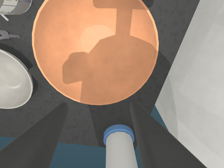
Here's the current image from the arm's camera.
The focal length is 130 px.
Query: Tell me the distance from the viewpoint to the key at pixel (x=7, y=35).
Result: 10.2 inches
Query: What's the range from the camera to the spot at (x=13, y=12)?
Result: 8.4 inches
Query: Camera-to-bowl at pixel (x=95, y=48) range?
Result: 10.8 inches
